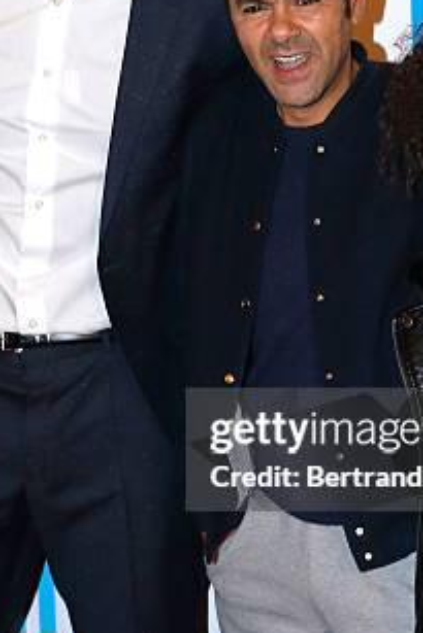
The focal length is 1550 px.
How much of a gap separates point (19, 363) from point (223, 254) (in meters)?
0.34

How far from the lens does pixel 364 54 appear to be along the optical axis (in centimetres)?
226

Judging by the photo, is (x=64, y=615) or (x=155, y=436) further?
(x=64, y=615)

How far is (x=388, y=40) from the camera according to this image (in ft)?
9.14

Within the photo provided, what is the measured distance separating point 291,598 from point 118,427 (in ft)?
1.17

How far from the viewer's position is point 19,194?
2.29 meters

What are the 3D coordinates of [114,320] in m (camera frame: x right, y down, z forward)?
(-0.14, 0.01, 2.30)

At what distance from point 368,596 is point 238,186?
1.99 ft

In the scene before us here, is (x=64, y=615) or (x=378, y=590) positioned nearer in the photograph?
(x=378, y=590)

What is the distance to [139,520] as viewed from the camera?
233cm

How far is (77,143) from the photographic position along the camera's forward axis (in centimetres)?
229

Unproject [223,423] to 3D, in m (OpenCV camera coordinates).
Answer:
(0.02, 0.16, 2.26)

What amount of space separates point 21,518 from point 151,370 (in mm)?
301

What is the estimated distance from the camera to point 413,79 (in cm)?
205

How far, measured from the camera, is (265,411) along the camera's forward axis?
2.21 metres

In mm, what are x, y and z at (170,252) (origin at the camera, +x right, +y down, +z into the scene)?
(-62, -97, 2357)

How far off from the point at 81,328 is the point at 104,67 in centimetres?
39

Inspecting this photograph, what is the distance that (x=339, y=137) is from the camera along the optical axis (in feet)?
7.18

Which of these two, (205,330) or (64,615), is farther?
(64,615)

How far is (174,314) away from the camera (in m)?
2.37

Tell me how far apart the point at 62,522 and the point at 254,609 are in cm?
31
